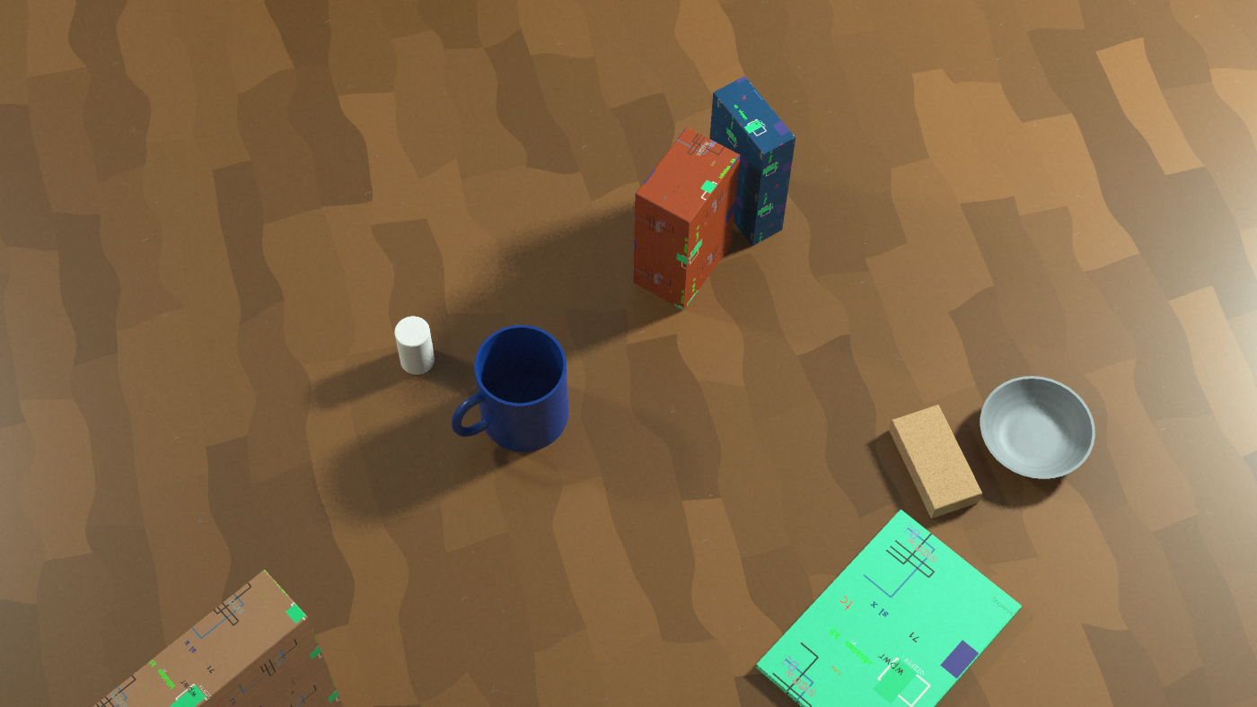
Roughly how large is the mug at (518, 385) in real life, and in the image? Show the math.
True size ≈ 12.7 cm
Endpoints: (502, 445), (535, 326)
Size in pixels = √((535 − 502)² + (445 − 326)²) = 123 px
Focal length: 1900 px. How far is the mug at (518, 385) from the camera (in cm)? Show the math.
Distance = focal length × true size / size in pixels = 1900 × 12.7 / 123 = 196.2 cm
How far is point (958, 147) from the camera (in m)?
2.116
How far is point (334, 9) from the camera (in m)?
2.203
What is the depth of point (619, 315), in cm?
201.0
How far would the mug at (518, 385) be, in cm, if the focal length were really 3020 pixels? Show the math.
Distance = focal length × true size / size in pixels = 3020 × 12.7 / 123 = 311.8 cm
